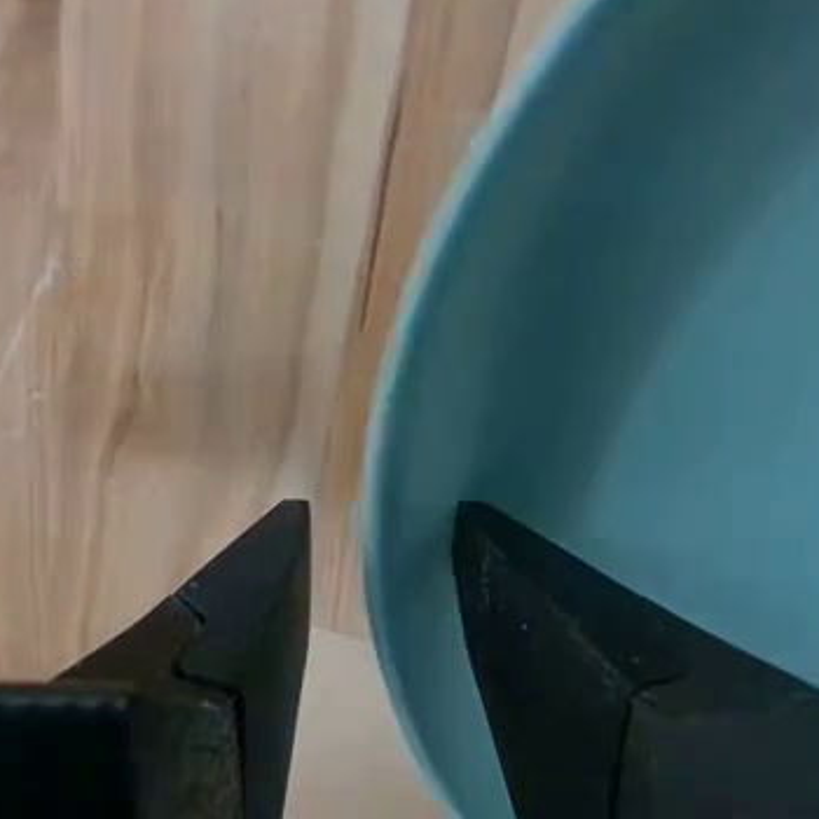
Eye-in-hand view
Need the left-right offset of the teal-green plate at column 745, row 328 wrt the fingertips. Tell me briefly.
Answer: 43 millimeters right, more or less.
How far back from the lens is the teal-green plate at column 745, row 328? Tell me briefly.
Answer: 95 millimeters from the camera.
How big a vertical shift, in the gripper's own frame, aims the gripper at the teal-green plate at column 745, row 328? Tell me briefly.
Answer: Around 32 millimeters up, I think.
